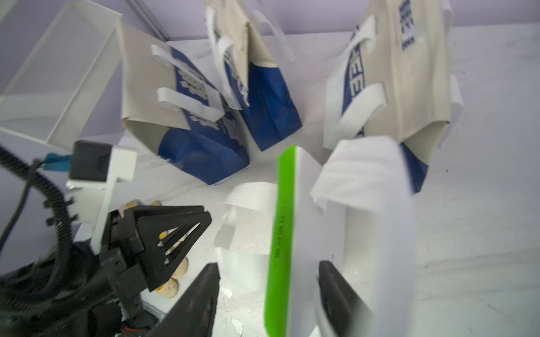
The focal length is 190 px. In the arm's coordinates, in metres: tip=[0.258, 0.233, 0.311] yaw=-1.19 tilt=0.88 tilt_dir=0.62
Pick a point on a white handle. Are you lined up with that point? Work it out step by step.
White handle: at (220, 48)
Going straight down, the gripper lands at: (310, 253)
Offset right in the picture ≈ -0.085 m
Offset up in the picture ≈ 0.247 m
Picture right, in the arm's axes = (cos(yaw), sin(yaw)) = (cos(-1.19), sin(-1.19)) = (0.372, -0.928)
Picture up, in the arm's axes = (-sin(yaw), cos(yaw)) = (0.928, 0.372)
Move = offset right × picture right + offset up × picture up = -0.085 × (0.372, -0.928) + 0.247 × (0.928, 0.372) = (0.198, 0.171) m
Target = tip + move = (0.258, 0.233) + (0.198, 0.171) = (0.456, 0.404) m
Distance to move = √(0.198² + 0.171²) = 0.262 m
Lined up (within 0.02 m)? 0.262 ≥ 0.02, so no
